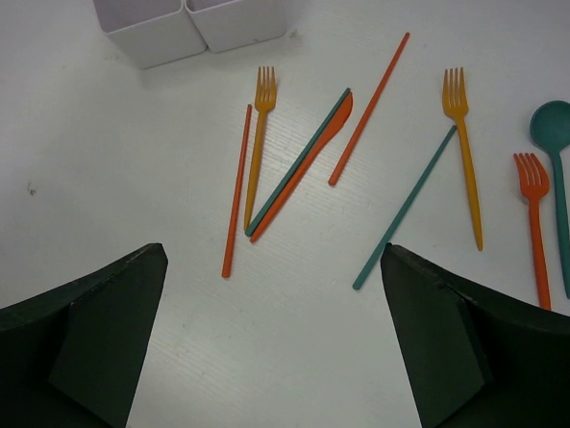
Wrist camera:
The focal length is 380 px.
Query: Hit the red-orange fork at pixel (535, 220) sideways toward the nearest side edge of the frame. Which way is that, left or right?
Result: Right
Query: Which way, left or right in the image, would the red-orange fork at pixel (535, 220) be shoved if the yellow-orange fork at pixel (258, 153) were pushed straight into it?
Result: Right
